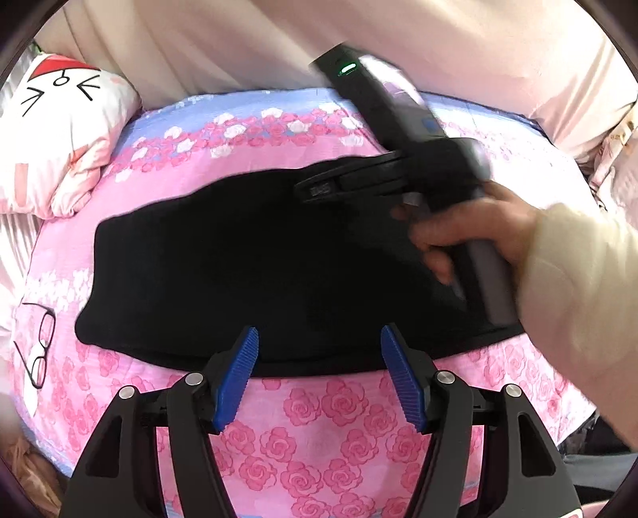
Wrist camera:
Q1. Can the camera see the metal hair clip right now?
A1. no

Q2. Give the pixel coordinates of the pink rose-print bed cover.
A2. (327, 422)

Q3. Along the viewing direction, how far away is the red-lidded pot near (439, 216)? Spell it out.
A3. not in view

